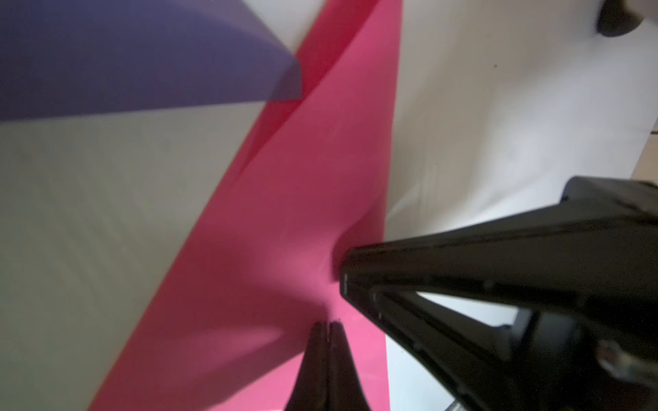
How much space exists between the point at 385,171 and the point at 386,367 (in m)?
0.114

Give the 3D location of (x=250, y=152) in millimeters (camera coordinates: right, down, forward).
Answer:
(-21, -13, 63)

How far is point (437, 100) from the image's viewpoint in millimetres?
90

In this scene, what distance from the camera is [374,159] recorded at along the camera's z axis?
0.084 m

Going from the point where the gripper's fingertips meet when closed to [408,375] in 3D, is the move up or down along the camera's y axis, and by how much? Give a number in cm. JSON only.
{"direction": "down", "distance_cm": 6.0}

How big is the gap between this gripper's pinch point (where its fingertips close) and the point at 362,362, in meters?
0.043

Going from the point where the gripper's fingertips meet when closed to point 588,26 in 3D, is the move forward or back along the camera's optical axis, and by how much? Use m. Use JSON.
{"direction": "forward", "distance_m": 0.037}

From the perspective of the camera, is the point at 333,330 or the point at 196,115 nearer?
the point at 196,115

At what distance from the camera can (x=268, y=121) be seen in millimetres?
62

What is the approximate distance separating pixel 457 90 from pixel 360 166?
52 mm

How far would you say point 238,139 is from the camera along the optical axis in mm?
60

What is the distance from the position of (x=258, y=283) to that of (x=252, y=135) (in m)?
0.045

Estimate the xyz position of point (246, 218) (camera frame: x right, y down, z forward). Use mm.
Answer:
(-24, 4, 68)

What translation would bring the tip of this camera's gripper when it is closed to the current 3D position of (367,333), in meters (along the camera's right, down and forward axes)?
(0.020, 0.011, 0.021)

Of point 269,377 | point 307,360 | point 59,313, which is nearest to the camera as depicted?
point 59,313

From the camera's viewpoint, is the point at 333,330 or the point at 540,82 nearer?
the point at 333,330

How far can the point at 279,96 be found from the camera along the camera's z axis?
0.202 feet

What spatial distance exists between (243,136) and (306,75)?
0.023m

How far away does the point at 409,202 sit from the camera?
0.331 ft

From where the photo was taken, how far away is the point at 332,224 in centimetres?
8.5

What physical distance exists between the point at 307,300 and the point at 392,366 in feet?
0.297

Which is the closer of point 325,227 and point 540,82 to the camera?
point 325,227

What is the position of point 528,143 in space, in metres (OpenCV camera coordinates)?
(0.123, -0.035, 0.140)

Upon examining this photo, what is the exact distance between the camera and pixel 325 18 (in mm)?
60

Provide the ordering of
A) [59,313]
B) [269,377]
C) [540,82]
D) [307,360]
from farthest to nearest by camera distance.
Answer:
[540,82] > [269,377] > [307,360] > [59,313]

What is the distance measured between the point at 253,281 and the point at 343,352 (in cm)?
3.7

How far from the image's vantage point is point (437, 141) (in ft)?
0.320
